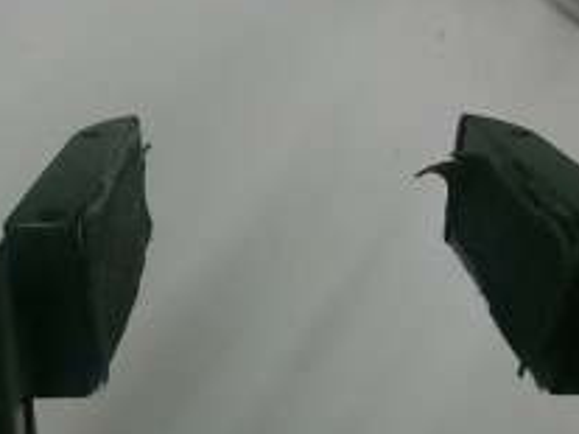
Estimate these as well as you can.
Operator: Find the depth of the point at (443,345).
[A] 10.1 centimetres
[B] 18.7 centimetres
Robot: [B] 18.7 centimetres
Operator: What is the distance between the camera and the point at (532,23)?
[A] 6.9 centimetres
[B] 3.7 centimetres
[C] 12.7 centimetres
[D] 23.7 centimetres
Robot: [D] 23.7 centimetres
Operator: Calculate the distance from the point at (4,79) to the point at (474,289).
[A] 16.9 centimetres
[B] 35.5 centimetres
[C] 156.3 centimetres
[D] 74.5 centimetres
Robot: [A] 16.9 centimetres
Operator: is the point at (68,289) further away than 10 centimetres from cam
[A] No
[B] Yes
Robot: [A] No
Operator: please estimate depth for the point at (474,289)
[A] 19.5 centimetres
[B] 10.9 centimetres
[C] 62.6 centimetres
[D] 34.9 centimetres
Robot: [A] 19.5 centimetres
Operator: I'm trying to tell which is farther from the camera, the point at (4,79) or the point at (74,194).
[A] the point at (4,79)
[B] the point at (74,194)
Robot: [A] the point at (4,79)
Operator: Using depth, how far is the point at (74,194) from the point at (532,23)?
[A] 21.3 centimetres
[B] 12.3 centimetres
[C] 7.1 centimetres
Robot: [A] 21.3 centimetres
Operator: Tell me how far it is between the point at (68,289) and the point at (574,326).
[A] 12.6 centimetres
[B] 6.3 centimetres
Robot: [B] 6.3 centimetres
